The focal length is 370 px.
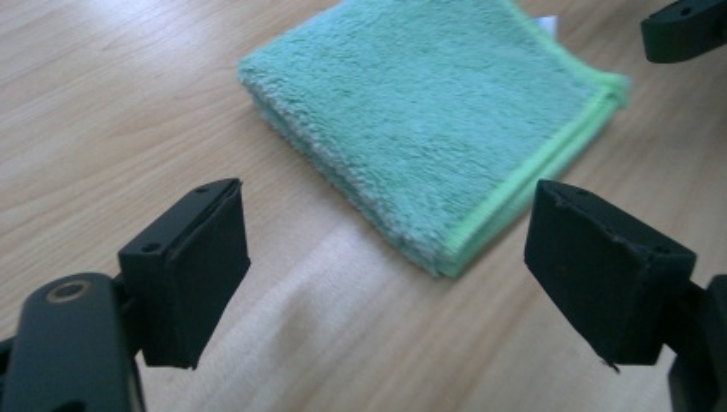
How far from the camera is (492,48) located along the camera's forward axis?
173mm

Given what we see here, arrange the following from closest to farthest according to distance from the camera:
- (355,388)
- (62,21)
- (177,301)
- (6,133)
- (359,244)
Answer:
(177,301) → (355,388) → (359,244) → (6,133) → (62,21)

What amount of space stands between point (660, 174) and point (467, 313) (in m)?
0.12

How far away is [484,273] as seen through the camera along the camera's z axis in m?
0.15

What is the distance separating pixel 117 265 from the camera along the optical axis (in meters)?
0.14

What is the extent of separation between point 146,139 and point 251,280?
8.6 centimetres

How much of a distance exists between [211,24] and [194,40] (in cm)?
1.4

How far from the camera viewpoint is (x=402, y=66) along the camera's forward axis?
16.4 cm

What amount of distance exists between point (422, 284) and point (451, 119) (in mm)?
69

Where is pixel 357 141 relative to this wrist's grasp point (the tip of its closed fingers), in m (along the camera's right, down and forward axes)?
(-0.012, -0.028, 0.038)

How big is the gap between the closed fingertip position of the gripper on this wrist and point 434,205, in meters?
0.03

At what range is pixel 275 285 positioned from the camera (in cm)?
14.2

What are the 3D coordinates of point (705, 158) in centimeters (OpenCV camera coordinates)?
(15.9, -2.2, 17.2)

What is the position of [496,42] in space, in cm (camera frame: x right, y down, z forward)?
(6.2, -7.7, 17.4)

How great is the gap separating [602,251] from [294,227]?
0.358 feet

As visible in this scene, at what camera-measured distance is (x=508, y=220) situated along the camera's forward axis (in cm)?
15.1

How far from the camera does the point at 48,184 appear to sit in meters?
0.16

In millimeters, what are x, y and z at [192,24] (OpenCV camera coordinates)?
(-95, -100, 204)

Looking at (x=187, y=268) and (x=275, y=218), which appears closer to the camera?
(x=187, y=268)

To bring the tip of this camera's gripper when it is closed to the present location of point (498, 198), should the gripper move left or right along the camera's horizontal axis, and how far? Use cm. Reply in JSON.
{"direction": "right", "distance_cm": 4.3}

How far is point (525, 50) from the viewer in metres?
0.17

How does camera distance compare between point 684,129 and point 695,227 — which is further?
point 684,129

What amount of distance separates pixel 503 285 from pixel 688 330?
0.266ft

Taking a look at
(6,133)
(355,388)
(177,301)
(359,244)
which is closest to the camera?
(177,301)

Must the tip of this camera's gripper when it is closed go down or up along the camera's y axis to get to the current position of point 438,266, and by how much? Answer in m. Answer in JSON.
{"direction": "down", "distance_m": 0.021}

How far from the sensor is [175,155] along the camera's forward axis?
16.7 cm

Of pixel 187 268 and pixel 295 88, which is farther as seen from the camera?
pixel 295 88
